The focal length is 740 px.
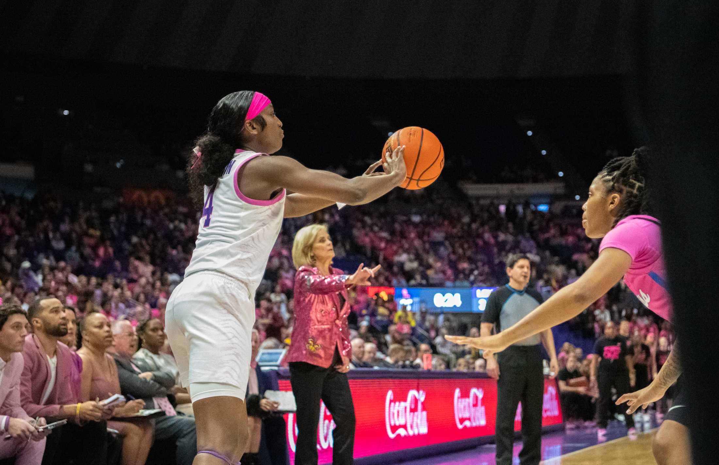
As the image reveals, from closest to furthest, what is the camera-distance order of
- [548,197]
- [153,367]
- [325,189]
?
[325,189] → [153,367] → [548,197]

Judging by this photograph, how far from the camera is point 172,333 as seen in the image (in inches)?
116

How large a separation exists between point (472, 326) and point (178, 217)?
29.8ft

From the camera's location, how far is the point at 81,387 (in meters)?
5.79

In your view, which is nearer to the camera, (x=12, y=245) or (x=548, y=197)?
(x=12, y=245)

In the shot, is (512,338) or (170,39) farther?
(170,39)

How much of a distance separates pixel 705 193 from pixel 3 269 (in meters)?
15.4

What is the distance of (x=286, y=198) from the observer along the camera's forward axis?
3.70m

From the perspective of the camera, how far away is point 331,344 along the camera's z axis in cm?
541

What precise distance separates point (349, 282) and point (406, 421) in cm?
375

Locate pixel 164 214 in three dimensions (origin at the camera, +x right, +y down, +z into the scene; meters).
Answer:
(-5.68, -0.52, 21.44)

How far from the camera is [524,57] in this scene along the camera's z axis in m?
23.4

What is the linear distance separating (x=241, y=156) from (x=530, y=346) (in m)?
4.21

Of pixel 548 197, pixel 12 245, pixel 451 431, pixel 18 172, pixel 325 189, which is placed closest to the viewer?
pixel 325 189

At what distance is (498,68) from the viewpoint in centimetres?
2353

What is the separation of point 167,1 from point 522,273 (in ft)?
58.8

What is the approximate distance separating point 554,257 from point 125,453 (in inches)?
766

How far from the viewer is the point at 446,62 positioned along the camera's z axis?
23594 mm

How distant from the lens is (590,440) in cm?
1045

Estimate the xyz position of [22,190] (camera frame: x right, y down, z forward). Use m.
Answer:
(-9.77, -1.22, 21.31)

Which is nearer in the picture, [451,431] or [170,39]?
[451,431]

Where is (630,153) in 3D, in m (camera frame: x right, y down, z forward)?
(11.12, -3.23, 30.23)

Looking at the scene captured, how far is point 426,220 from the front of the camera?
1025 inches
